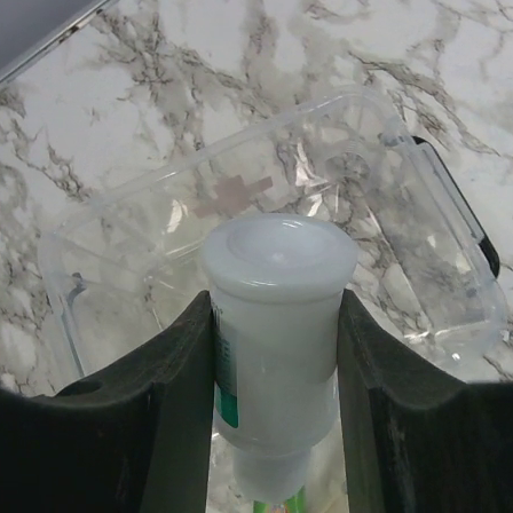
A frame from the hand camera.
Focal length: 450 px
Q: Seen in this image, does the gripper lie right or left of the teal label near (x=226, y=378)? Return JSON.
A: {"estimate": "right"}
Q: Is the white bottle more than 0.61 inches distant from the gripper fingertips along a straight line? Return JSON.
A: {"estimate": true}
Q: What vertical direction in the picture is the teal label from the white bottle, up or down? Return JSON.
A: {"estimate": "down"}
